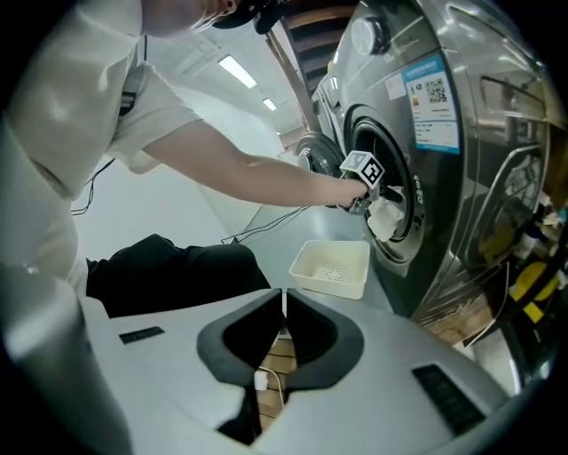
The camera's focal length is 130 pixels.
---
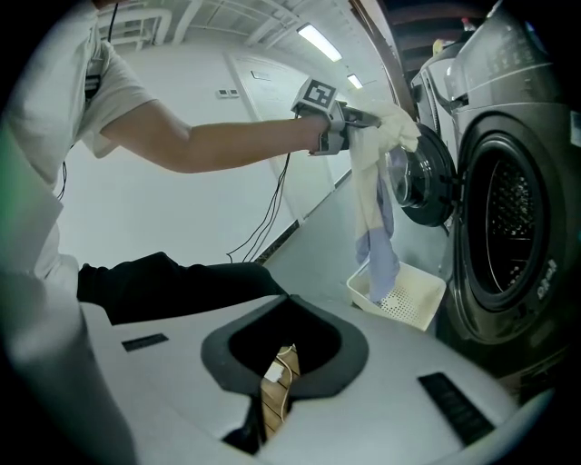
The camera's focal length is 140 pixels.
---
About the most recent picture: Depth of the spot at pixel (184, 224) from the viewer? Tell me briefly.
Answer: Roughly 73.2 centimeters.
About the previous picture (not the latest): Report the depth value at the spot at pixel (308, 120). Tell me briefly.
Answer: Roughly 143.2 centimeters from the viewpoint.
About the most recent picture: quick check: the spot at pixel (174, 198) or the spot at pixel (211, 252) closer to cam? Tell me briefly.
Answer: the spot at pixel (174, 198)
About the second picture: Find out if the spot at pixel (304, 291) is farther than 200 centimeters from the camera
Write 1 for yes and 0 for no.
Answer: 0
